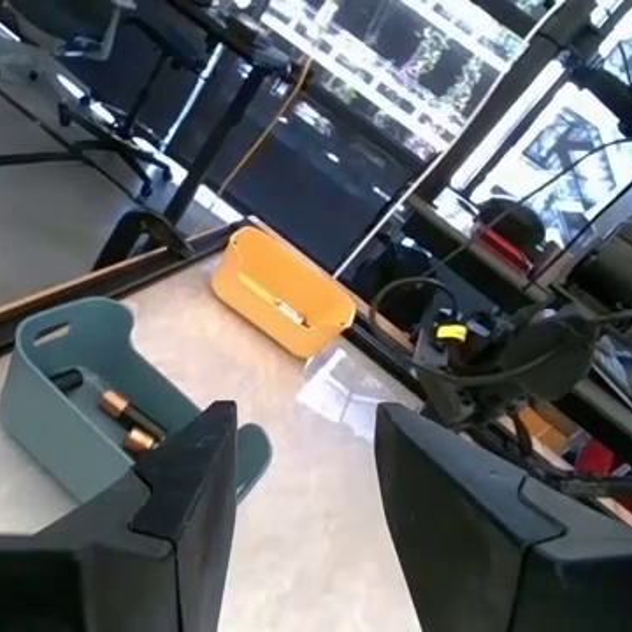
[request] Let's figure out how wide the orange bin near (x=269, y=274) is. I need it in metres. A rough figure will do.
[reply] My estimate is 0.14 metres.
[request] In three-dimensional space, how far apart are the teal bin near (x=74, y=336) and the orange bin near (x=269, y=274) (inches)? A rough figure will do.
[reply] The distance is about 13 inches.
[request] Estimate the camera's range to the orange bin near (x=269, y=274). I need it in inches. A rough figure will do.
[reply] About 26 inches from the camera.
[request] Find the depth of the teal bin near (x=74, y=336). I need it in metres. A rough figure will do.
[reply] Estimated at 0.37 metres.
